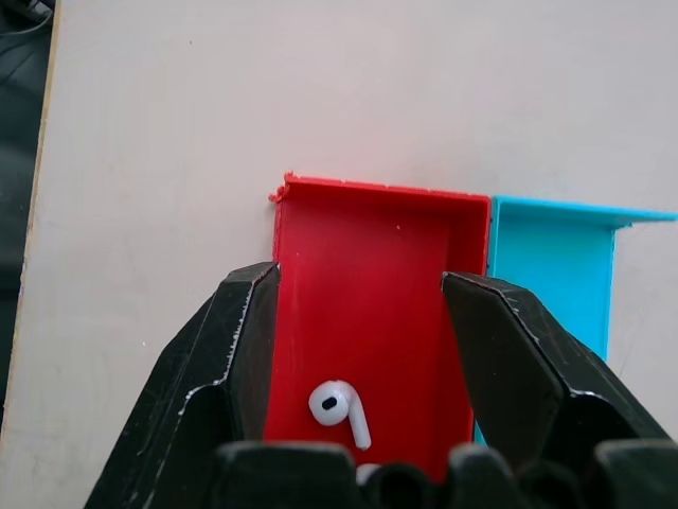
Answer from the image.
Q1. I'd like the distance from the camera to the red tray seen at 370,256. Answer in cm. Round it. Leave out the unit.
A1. 17

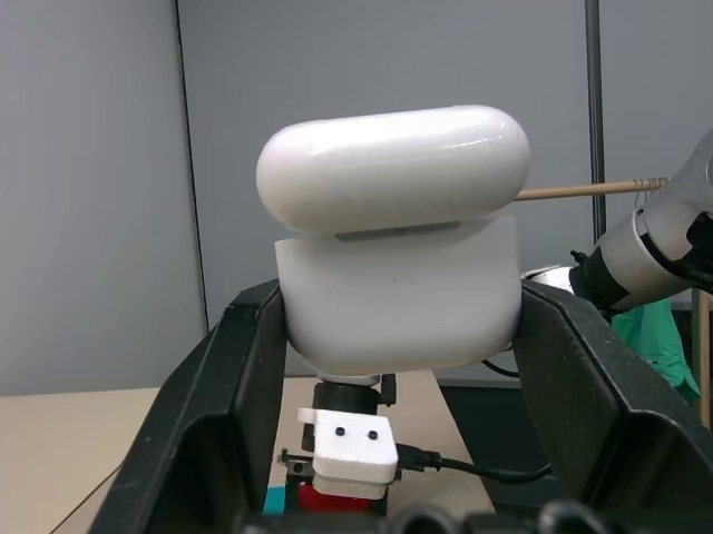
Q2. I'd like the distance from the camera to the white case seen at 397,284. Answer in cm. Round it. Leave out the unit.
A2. 9

